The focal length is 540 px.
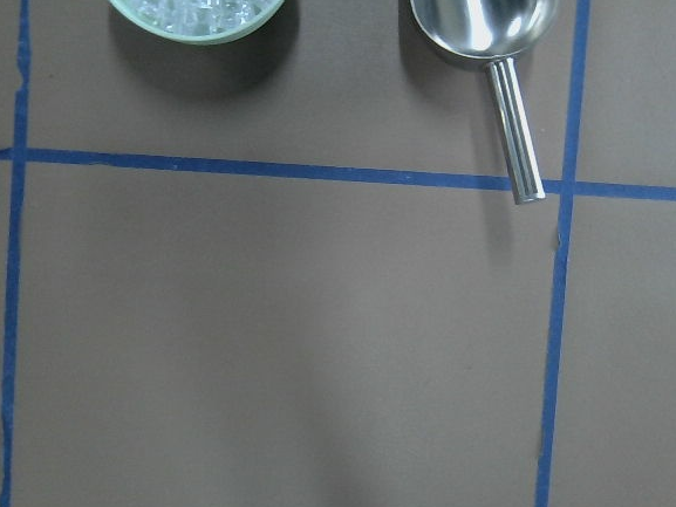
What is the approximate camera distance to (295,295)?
400mm

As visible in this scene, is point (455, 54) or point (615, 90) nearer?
point (455, 54)

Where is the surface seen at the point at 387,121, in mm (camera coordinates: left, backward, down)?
(-36, -393, -97)

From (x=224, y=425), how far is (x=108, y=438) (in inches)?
3.39

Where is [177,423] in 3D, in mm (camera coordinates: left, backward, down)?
(119, -406, 126)

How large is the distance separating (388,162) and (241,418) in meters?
0.218

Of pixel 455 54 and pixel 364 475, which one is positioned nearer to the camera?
pixel 455 54

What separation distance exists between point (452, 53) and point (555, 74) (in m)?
0.097

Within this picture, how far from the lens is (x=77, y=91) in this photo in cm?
39.3

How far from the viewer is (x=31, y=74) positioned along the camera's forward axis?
0.393 m

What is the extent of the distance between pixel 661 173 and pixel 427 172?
0.572 feet

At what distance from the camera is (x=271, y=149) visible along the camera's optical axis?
0.395 m

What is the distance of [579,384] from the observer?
0.403 meters

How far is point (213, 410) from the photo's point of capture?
0.405 m

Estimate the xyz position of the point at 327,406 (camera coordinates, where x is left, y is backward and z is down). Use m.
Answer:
(0.008, -0.405, 0.114)

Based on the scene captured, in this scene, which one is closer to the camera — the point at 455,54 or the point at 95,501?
the point at 455,54

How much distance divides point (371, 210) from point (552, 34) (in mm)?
184

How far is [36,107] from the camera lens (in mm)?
394

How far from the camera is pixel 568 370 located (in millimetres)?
403

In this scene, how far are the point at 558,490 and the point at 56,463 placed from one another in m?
0.376

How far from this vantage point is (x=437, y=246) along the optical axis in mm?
398
